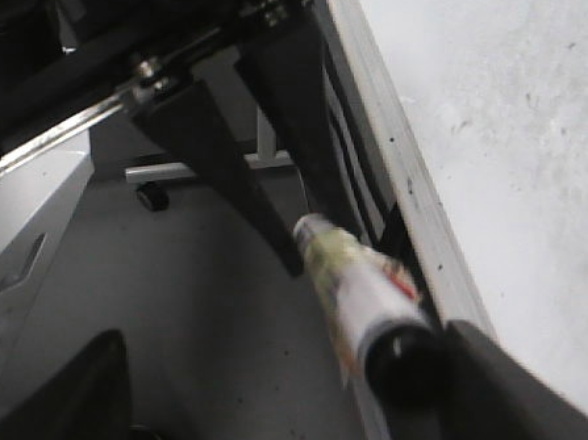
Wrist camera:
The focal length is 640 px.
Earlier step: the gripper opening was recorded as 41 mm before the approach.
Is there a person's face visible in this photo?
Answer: No, there is no face in view.
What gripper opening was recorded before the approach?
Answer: 41 mm
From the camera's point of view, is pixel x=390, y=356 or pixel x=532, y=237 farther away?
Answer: pixel x=532, y=237
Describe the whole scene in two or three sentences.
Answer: A dark robot gripper reaches in from the upper left, near a blurry, light-coloured cylindrical object with a dark end and patches of colour. A pale, scuffed surface with a light edge fills the right side. Below is a grey floor, with a caster wheel on a light-coloured frame in the background.
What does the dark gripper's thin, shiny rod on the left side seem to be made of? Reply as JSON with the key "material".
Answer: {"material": "metal"}
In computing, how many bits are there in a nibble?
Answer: Four bits
